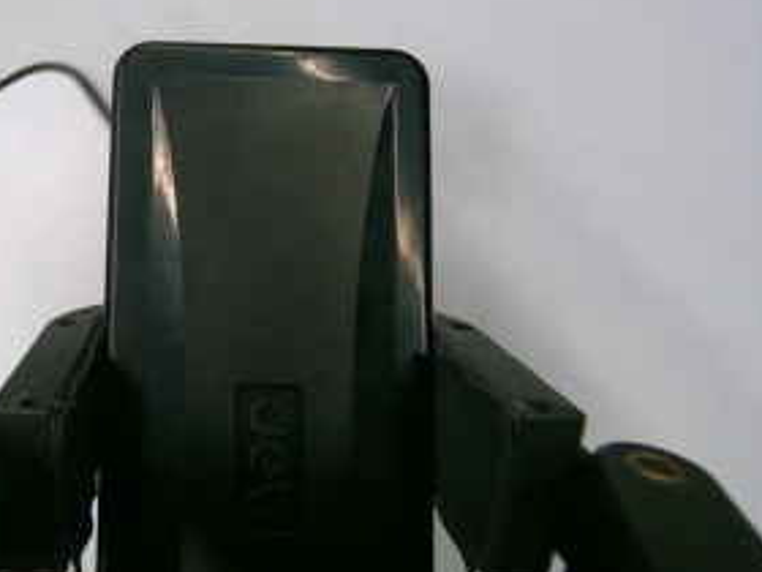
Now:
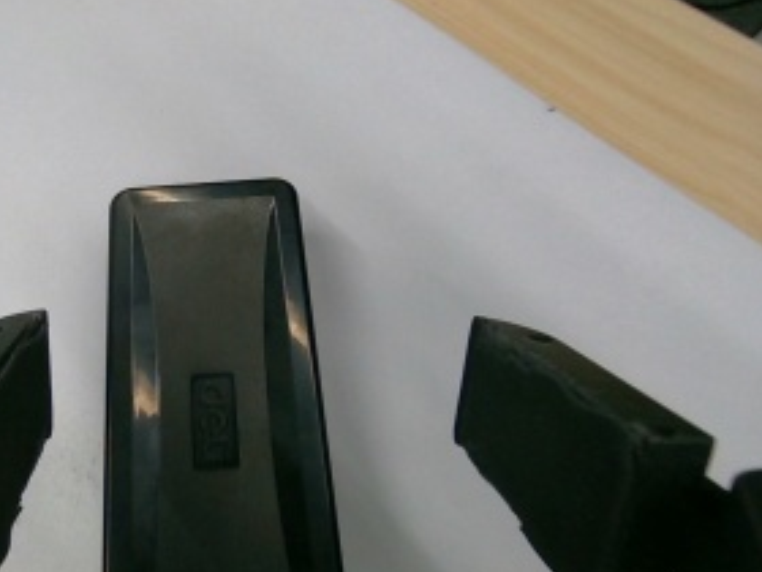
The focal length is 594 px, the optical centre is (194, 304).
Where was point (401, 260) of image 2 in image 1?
[607, 16]
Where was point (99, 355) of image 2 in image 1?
hidden
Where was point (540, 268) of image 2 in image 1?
[728, 29]
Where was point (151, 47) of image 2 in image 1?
out of view
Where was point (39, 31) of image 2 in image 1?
out of view
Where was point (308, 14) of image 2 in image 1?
out of view
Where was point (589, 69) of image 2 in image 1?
out of view
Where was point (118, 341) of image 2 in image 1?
moved
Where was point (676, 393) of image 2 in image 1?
out of view
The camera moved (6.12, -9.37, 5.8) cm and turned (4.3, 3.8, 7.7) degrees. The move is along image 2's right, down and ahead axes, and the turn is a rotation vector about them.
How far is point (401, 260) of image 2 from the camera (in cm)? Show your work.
Same point in image 1: (607, 16)
Lens distortion: small
Without the rotation = (607, 16) rotated by (-4.3, -3.8, -7.7) degrees = (503, 33)
Disparity in y = 33 - 260 = -227 px
Pixels from centre = 33 - 304 = -271 px
Depth = (focal length * move down - pixels from centre * move ahead) / disparity = (594 * (-9.37) - (-271) * 5.8) / (-227) = (-5565.78 - (-1571.8)) / (-227) = -3993.98 / (-227) = 17.6 cm
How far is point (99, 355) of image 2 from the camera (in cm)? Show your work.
Same point in image 1: hidden, so can't triangulate
Estimated depth ≈ 16.9 cm
